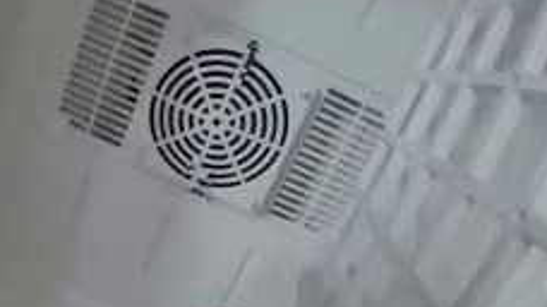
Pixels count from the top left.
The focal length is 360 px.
camera to the round fan grille at (x=217, y=106) distance pls
Use millimeters. Leave out the unit.

199

Estimate the round fan grille at (x=217, y=106)'s real width, not how big it looks in the image. Use millimeters. Leave out the unit.

81

